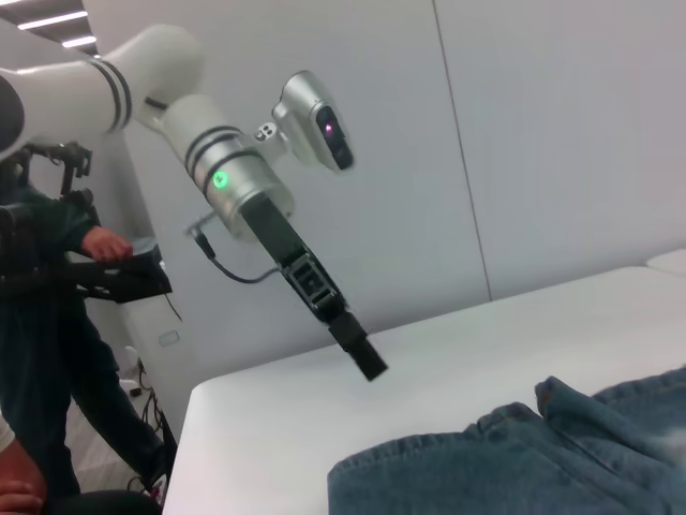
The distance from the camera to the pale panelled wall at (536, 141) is 83 cm.
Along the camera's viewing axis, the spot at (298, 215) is 82 cm out.
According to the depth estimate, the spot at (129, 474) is 210 cm from the camera.
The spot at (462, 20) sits 79 cm from the camera.
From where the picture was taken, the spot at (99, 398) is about 177 cm away.
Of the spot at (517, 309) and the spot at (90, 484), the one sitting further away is the spot at (90, 484).
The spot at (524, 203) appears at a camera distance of 85 cm.
